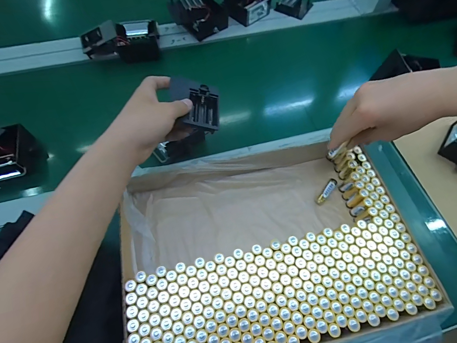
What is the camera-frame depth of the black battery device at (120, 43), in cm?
57.3
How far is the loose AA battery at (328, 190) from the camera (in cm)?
41.5
